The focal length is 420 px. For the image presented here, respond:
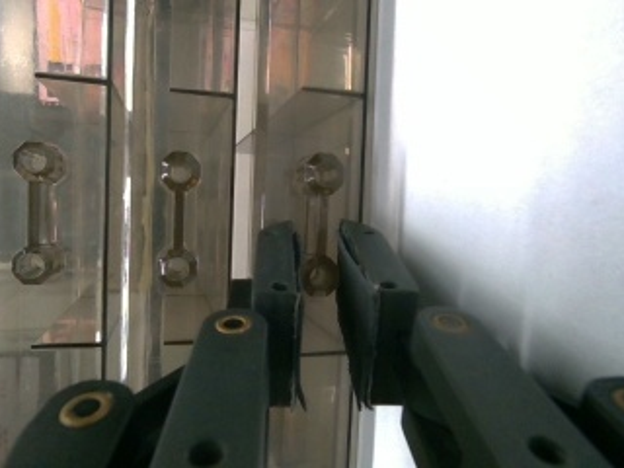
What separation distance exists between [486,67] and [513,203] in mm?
27

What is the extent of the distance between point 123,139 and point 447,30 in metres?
0.075

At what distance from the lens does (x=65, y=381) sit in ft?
0.309

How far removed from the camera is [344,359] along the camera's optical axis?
111 mm

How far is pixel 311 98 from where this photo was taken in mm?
108

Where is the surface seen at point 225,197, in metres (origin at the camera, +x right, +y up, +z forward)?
(-0.021, 0.009, 0.101)

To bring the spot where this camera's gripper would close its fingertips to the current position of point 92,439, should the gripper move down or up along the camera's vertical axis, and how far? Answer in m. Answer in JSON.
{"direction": "down", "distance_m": 0.017}

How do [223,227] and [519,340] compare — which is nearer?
[519,340]

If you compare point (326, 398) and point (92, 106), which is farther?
point (326, 398)

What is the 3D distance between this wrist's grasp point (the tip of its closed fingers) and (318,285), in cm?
1.2

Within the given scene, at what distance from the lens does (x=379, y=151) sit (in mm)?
104

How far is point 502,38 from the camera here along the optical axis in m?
0.079

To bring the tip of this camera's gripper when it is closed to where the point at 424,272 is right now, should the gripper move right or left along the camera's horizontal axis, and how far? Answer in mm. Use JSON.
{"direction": "right", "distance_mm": 24}

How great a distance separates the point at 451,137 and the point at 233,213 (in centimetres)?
5.2

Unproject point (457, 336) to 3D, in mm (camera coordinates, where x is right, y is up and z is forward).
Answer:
(21, -15, 64)

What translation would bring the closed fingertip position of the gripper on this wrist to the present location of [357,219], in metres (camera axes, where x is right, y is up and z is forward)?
(0.013, 0.011, -0.002)

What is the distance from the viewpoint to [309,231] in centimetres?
10.9

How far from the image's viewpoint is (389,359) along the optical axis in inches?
3.00

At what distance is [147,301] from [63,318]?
0.019 meters

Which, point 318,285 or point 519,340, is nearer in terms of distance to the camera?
point 519,340

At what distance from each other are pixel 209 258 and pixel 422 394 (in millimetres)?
57

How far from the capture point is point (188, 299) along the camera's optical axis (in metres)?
0.101

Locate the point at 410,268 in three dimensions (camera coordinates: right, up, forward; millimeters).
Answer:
(20, -7, 91)

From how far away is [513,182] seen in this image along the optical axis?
76 millimetres
